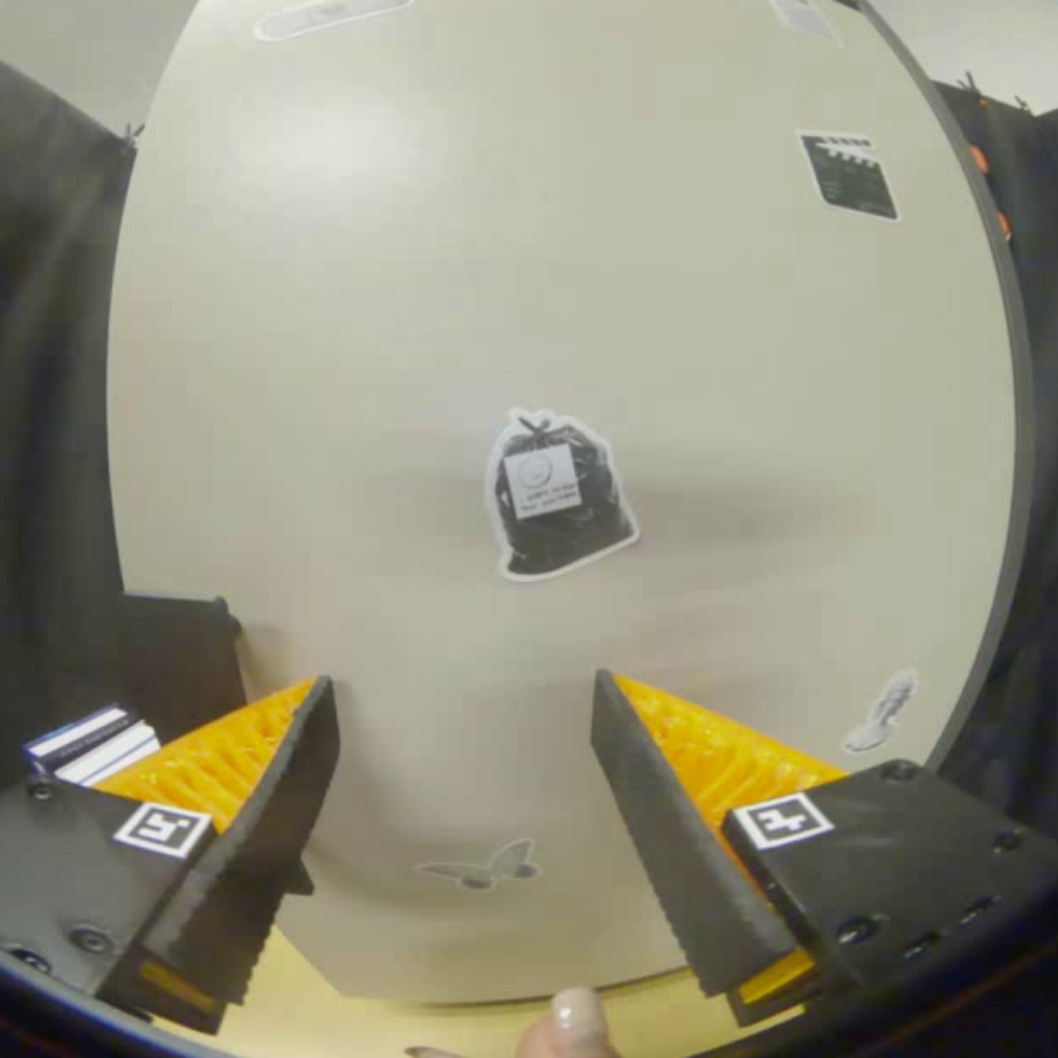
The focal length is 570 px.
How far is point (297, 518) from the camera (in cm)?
15.7
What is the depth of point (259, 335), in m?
0.16
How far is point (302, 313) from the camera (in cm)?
15.9
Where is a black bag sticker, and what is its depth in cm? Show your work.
Position in the image: (558, 510)
Edge pixels: (489, 507), (613, 466)
Size in the image = √((613 - 489)² + (507 - 466)²) = 131 px
Physical size ≈ 3.7 cm
Distance from the camera = focal length × physical size / size in the image = 570 × 3.7 / 131 = 16.1 cm
